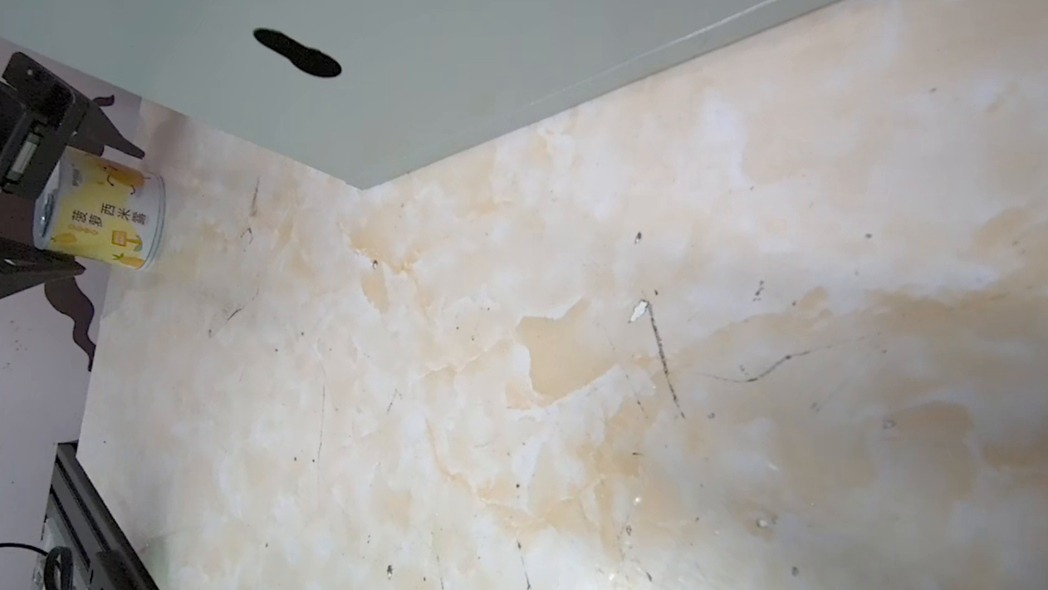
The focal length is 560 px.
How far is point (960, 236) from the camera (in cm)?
11.9
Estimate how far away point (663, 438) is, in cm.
15.7
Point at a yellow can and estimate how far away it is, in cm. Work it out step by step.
Position in the image: (100, 205)
Edges: (90, 258), (111, 161)
Size in the image = sqrt((111 - 90)**2 + (258 - 161)**2) = 99 px
Physical size ~ 7.0 cm
Depth = focal length * physical size / size in the image = 560 * 7.0 / 99 = 39.6 cm
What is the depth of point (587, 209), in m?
0.18
